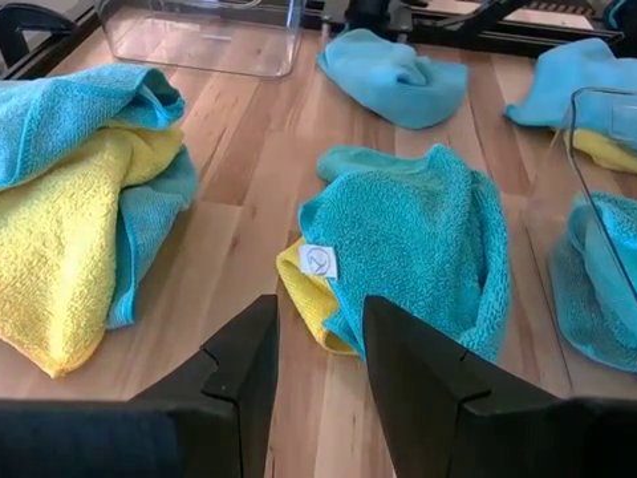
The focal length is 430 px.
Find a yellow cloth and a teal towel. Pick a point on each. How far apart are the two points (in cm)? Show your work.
Yellow cloth: at (35, 239), depth ≈ 26.1 cm
Teal towel: at (406, 213), depth ≈ 28.0 cm
Offset across the image ≈ 23.2 cm
Depth offset = 28.0 - 26.1 = 1.9 cm
Distance = √(offset across the image² + depth offset²) = √(23.2² + 1.9²) = 23.3 cm
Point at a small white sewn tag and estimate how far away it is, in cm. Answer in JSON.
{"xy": [317, 259], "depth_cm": 27.9}
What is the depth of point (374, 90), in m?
0.447
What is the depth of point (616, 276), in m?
0.254
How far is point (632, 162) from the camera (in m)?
0.422
